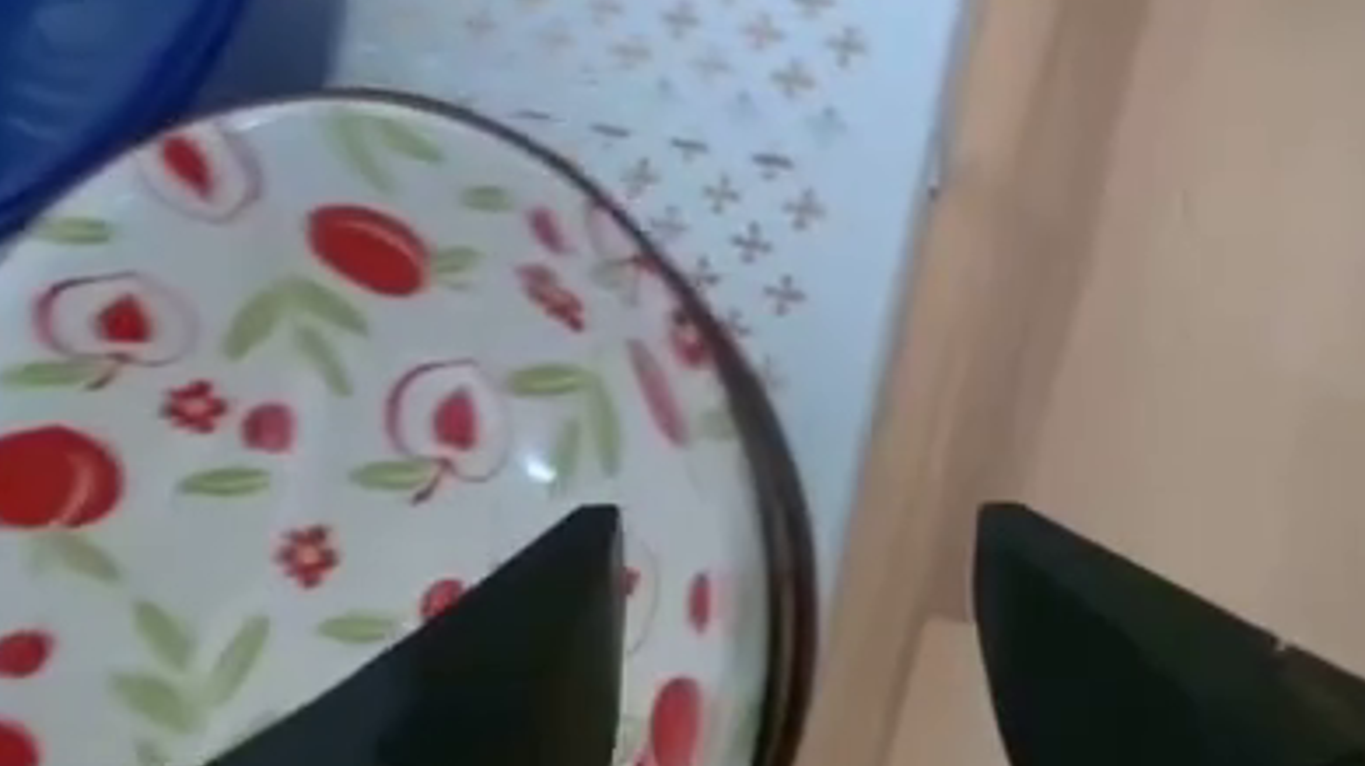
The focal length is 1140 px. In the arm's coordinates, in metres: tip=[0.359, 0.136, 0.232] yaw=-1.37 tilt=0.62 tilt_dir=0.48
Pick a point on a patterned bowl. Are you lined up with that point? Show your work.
Patterned bowl: pixel (334, 344)
Where the gripper would land if lowered vertically: (824, 574)
Error right in the image: about -0.063 m
Error up in the image: about 0.031 m
Image right, in the arm's axes = (cos(yaw), sin(yaw)) = (cos(-1.37), sin(-1.37)) = (0.199, -0.980)
Image up, in the arm's axes = (-sin(yaw), cos(yaw)) = (0.980, 0.199)
Move = error right * image right + error up * image up = -0.063 * (0.199, -0.980) + 0.031 * (0.980, 0.199) = (0.018, 0.068) m
New position = tip + move = (0.359, 0.136) + (0.018, 0.068) = (0.377, 0.204) m
Length of the move = sqrt(0.018^2 + 0.068^2) = 0.070 m
Lined up (within 0.02 m)? 0.070 >= 0.02, so no
